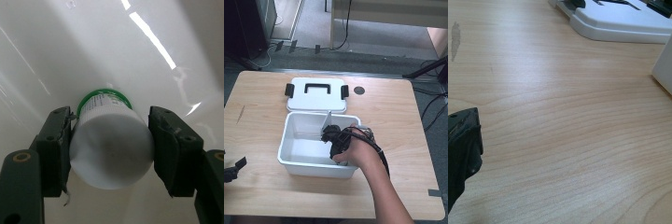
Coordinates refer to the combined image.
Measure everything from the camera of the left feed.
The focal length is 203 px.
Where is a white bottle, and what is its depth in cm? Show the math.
Pixel: (108, 142)
Edge pixels: (73, 133), (154, 149)
Size in pixels = √((154 − 73)² + (149 − 133)²) = 83 px
Real size ≈ 3.5 cm
Distance = focal length × real size / size in pixels = 203 × 3.5 / 83 = 8.6 cm
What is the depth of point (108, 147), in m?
0.083
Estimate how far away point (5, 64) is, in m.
0.134
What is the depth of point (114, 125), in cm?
8.2
